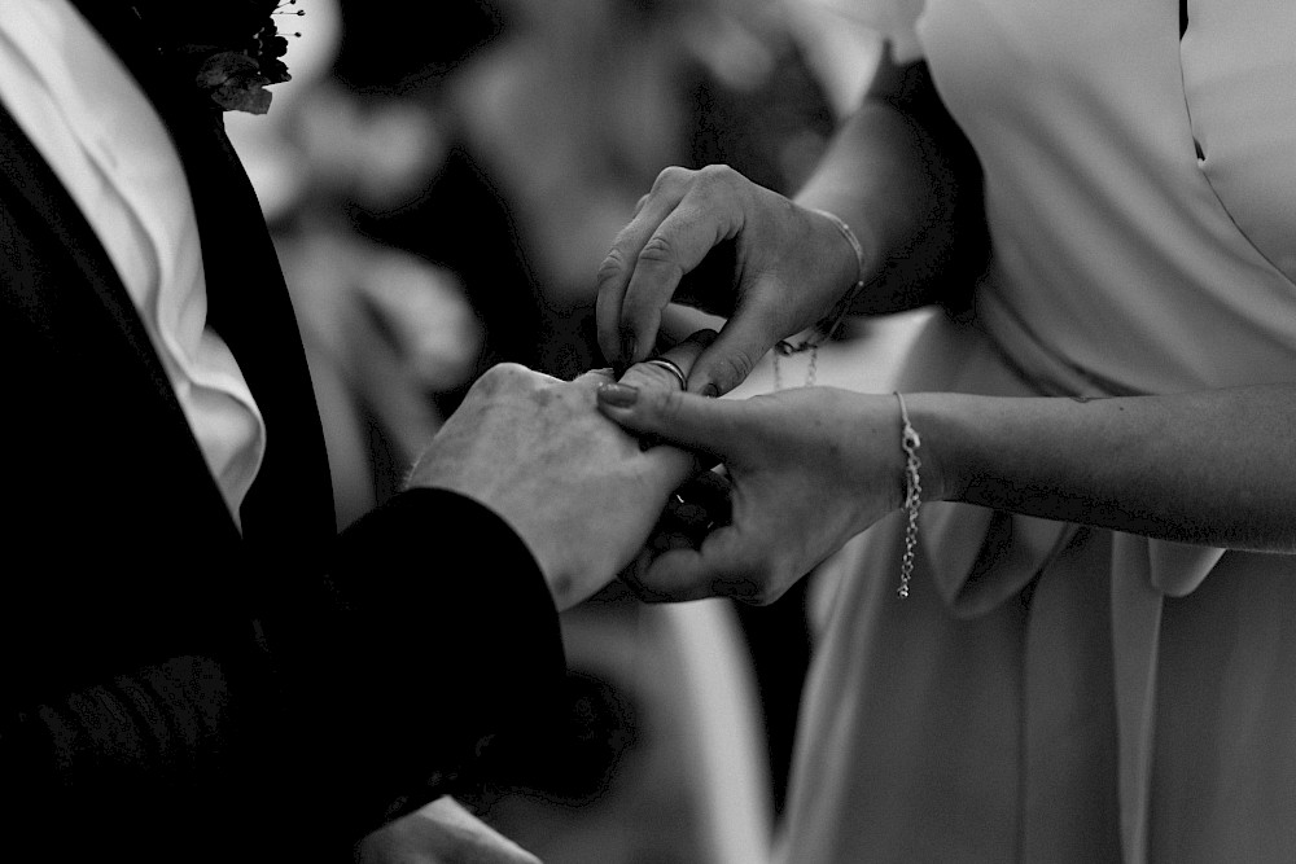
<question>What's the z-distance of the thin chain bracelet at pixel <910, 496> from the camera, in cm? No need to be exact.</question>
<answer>95 cm</answer>
